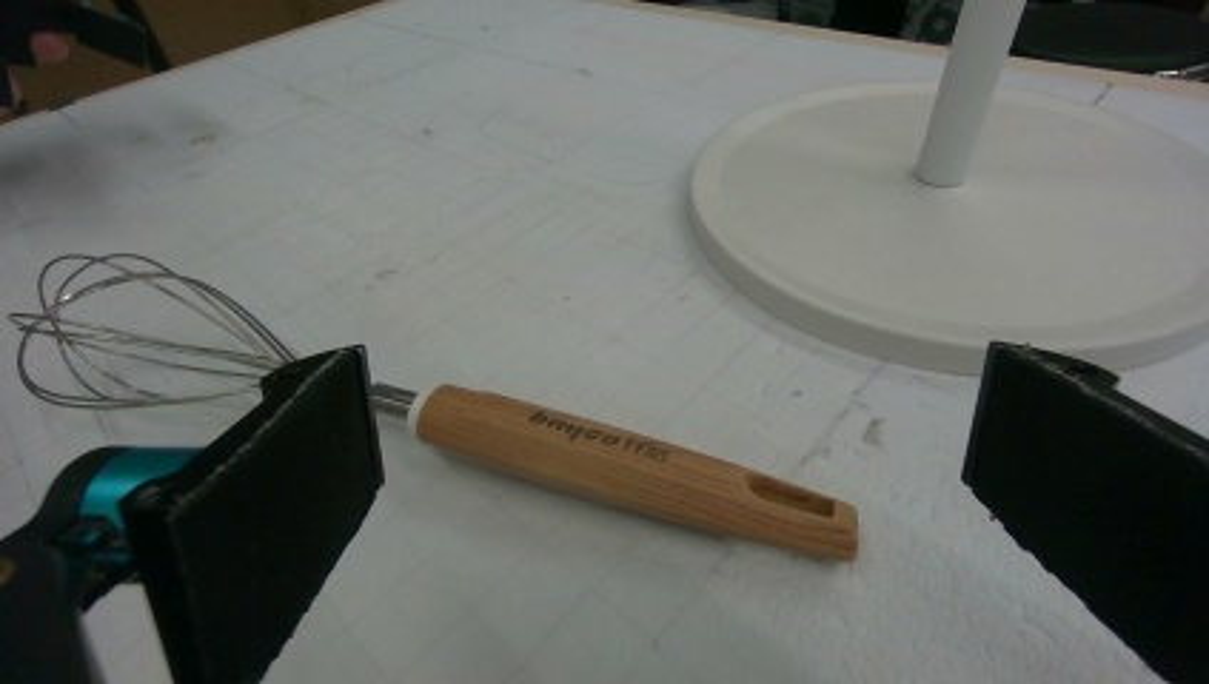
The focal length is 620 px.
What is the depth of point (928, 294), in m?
0.200
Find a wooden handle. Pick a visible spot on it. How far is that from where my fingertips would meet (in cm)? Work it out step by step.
Where the fingertips would meet: pixel (652, 377), depth ≈ 11.2 cm
Wooden handle: pixel (637, 465), depth ≈ 15.5 cm
Forward = object depth - fingertip depth = 15.5 - 11.2 = 4.3 cm
Right of the fingertips ≈ 0.0 cm
Down from the fingertips ≈ 2.5 cm
Distance = √(forward² + right² + down²) = √(4.3² + 0.0² + 2.5²) = 5.0 cm
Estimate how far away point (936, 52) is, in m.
0.384
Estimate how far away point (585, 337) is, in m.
0.221
